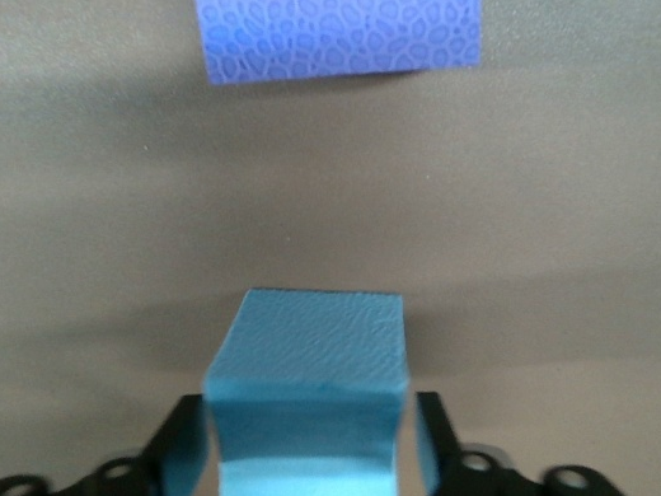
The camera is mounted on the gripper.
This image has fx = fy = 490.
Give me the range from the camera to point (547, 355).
18.8 cm

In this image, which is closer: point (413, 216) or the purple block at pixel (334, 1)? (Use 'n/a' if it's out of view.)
The purple block at pixel (334, 1)

